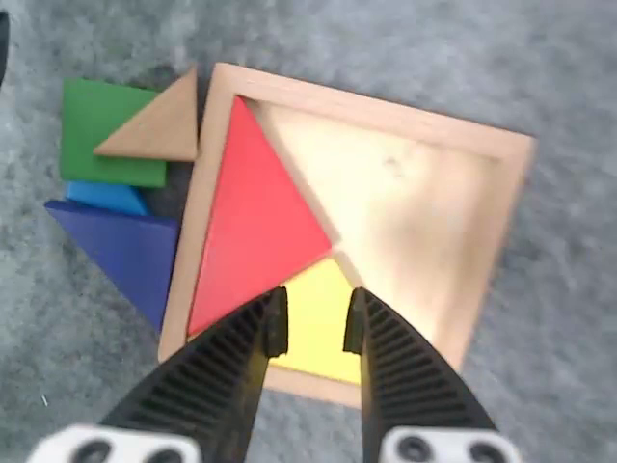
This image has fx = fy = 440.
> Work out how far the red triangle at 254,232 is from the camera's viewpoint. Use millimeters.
I'd say 185 mm.
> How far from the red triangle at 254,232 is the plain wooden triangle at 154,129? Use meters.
It comes to 0.056 m.
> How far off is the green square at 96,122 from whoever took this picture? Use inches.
About 6.4 in from the camera.
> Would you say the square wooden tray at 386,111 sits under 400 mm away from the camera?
Yes
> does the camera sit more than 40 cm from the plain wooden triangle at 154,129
No
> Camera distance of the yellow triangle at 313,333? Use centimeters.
It's roughly 19.2 cm from the lens.
